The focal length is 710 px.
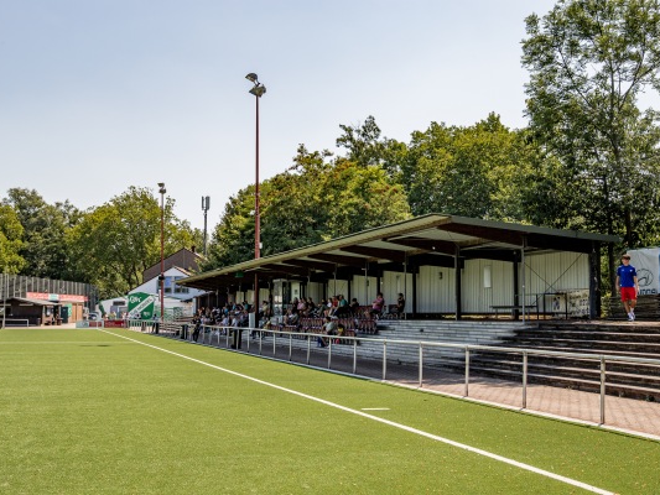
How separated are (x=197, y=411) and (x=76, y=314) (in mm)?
74422

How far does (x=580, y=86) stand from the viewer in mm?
26412

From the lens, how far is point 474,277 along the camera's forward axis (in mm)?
24719

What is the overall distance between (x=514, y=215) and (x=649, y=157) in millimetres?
18576

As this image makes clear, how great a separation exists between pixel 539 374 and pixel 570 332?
251 centimetres

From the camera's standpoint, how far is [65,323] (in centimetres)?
7163

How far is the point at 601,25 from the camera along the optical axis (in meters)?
25.9

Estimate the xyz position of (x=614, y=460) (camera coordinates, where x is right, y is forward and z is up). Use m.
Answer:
(2.71, 6.76, -2.03)

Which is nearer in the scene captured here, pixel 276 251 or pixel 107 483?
pixel 107 483

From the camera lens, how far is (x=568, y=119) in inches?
1032

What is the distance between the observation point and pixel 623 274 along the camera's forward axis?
54.9 feet

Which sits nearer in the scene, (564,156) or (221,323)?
(564,156)

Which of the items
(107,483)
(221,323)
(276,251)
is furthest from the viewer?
(276,251)

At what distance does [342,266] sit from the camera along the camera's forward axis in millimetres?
32059

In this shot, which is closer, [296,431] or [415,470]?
[415,470]

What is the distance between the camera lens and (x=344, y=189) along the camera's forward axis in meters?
44.7

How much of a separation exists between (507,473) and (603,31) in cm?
2362

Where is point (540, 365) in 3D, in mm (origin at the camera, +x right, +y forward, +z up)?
(4362, 14717, -2450)

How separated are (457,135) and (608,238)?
3375 cm

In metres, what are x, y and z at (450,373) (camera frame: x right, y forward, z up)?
(2.80, 16.55, -2.93)

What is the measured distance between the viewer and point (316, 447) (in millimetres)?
7310

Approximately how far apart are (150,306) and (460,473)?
5583cm

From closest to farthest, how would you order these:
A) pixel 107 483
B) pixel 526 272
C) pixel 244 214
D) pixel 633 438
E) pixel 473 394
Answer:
pixel 107 483 < pixel 633 438 < pixel 473 394 < pixel 526 272 < pixel 244 214
